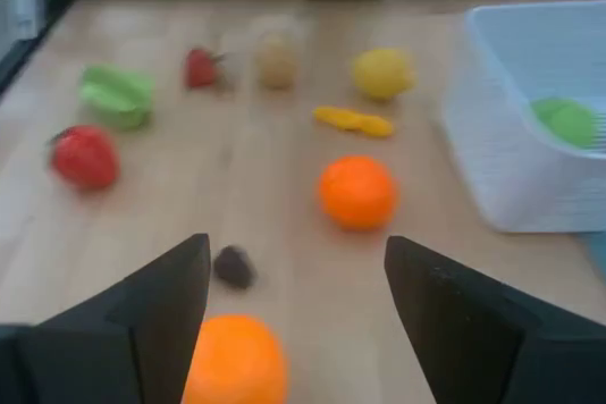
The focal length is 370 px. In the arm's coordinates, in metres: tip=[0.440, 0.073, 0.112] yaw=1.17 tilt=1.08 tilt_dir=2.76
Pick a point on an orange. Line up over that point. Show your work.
Orange: at (234, 359)
Spot straight below the gripper: (292, 375)
Gap right in the picture ≈ -0.027 m
Gap up in the picture ≈ -0.005 m (measured parallel to the ground, though from here the point appears above the landing spot)
Picture right, in the arm's axes = (cos(yaw), sin(yaw)) = (cos(1.17), sin(1.17)) = (0.390, 0.921)
Picture up, in the arm's axes = (-sin(yaw), cos(yaw)) = (-0.921, 0.390)
Move = gap right · picture right + gap up · picture up = -0.027 · (0.390, 0.921) + (-0.005) · (-0.921, 0.390) = (-0.006, -0.027) m
Target = tip + move = (0.440, 0.073) + (-0.006, -0.027) = (0.434, 0.046) m
Length of the move = √((-0.006)² + (-0.027)²) = 0.028 m
Already lined up (within 0.02 m)? 0.028 ≥ 0.02, so no
